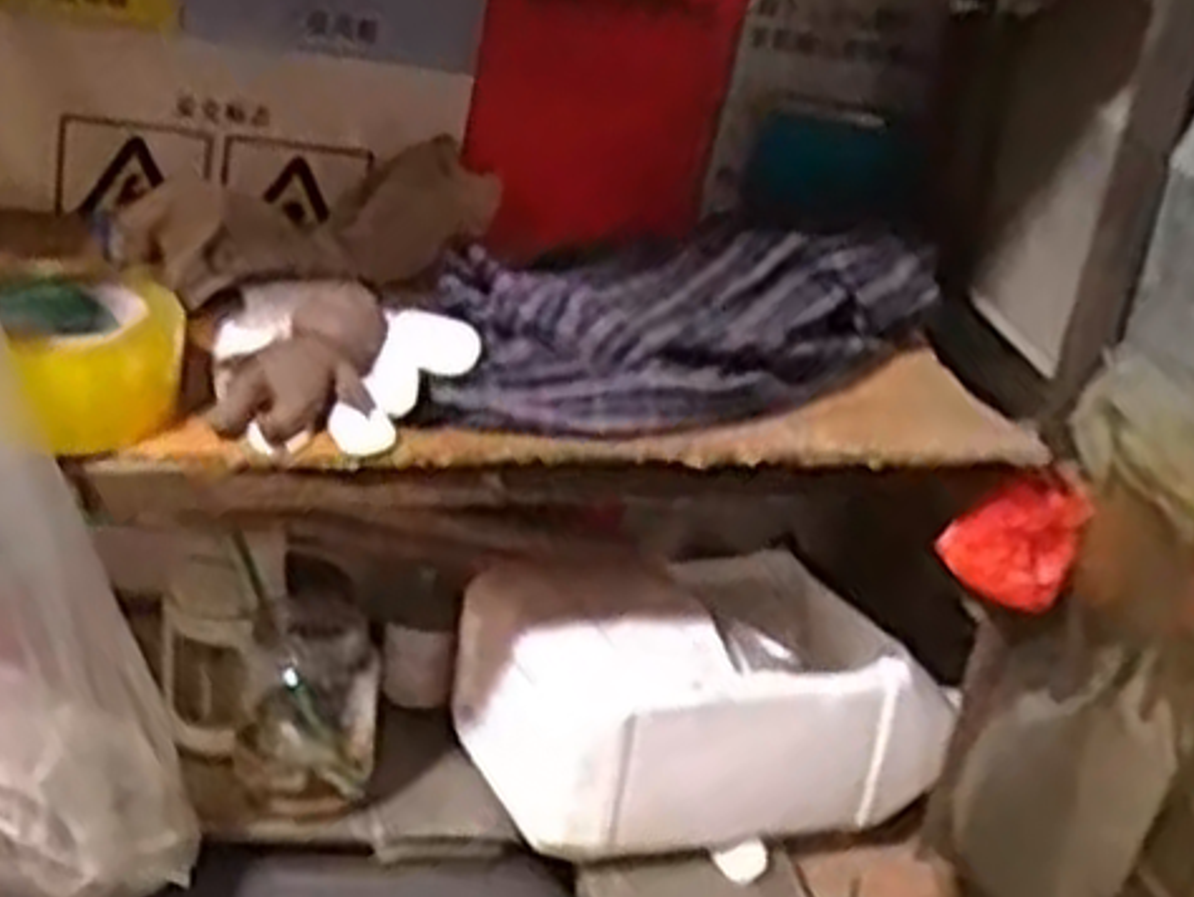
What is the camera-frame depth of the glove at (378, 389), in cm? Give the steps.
Edges: (211, 347), (482, 358)
True span across the view ≈ 14.4 cm
Span in pixels = sqrt((482 - 211)^2 + (358 - 347)^2) = 271 px
Focal length ≈ 1720 px
Distance from the camera = focal length * true span / span in pixels = 1720 * 14.4 / 271 = 91.4 cm
